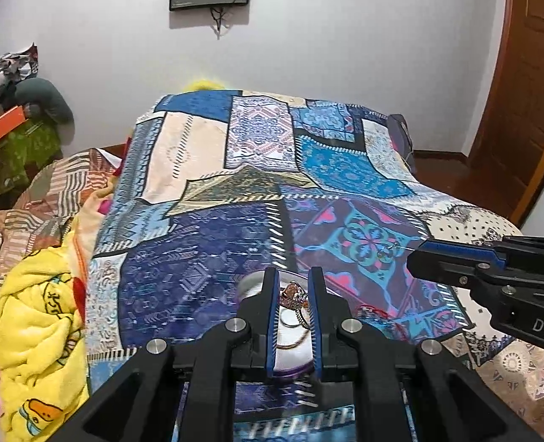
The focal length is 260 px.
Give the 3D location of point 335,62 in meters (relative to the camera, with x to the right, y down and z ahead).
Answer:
(0.348, -0.910, 1.250)

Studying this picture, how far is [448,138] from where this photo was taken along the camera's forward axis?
5.590 ft

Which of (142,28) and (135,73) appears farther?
(135,73)

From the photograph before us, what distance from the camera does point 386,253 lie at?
28.7 centimetres

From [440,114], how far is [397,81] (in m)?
0.523

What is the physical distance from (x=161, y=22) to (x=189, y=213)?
4.189 ft

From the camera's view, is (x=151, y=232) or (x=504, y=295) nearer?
(x=504, y=295)

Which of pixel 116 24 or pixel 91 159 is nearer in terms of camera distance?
pixel 91 159

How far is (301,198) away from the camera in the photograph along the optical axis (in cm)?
34.9

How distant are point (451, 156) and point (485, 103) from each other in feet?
1.954

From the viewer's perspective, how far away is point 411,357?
0.063 meters

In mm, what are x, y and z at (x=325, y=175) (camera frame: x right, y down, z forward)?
(116, -99, 555)

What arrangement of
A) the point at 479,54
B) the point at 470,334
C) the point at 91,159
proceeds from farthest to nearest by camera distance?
the point at 479,54, the point at 91,159, the point at 470,334

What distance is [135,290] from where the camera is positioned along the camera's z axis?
0.254 m

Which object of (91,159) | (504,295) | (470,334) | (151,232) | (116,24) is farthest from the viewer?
(116,24)

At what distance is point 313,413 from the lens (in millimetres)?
160

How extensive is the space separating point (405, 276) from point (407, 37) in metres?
1.629

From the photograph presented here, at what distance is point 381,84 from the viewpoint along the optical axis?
1.368m

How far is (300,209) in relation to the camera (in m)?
0.327

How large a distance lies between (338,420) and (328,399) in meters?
0.022

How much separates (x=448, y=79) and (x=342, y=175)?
1614 millimetres

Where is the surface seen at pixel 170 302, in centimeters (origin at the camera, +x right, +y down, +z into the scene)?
(-10.1, 8.0, 23.4)

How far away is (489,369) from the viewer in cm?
17.0
